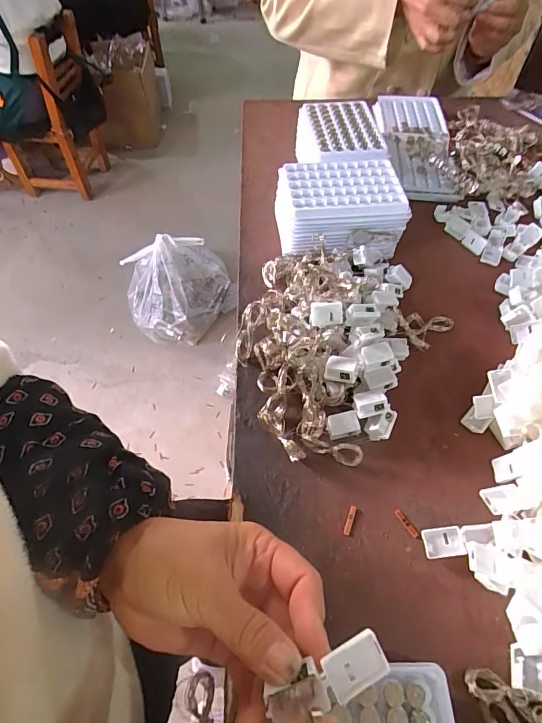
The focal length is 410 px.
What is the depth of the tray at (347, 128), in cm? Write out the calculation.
Endpoints: (295, 150), (386, 145)
True size ~ 11.5 cm
Apparent size = sqrt((386 - 295)**2 + (150 - 145)**2) = 91 px
Depth = focal length * true size / apparent size = 410 * 11.5 / 91 = 51.8 cm
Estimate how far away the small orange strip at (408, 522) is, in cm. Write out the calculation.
Endpoints: (395, 510), (418, 538)
True size ~ 2.8 cm
Apparent size = sqrt((418 - 395)**2 + (538 - 510)**2) = 36 px
Depth = focal length * true size / apparent size = 410 * 2.8 / 36 = 31.9 cm
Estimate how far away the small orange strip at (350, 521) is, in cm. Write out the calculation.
Endpoints: (354, 506), (345, 536)
True size ~ 2.4 cm
Apparent size = sqrt((354 - 345)**2 + (536 - 506)**2) = 31 px
Depth = focal length * true size / apparent size = 410 * 2.4 / 31 = 31.7 cm
